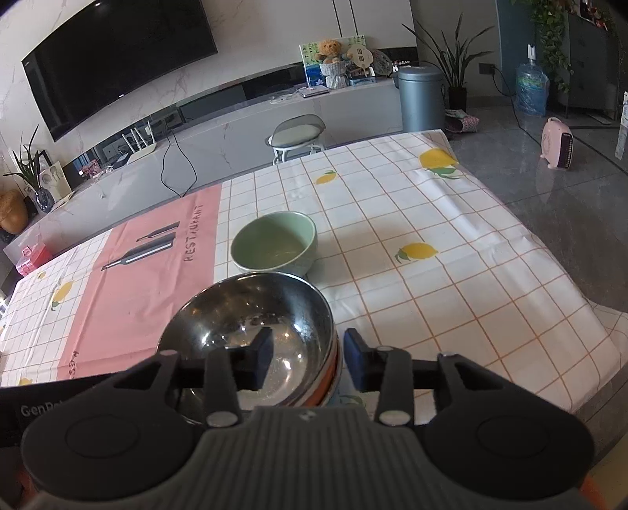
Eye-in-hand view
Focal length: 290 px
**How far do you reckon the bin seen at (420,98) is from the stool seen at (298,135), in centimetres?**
64.9cm.

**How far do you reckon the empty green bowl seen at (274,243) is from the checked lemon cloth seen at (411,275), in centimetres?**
16.5cm.

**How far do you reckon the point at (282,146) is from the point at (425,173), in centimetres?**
93.3cm.

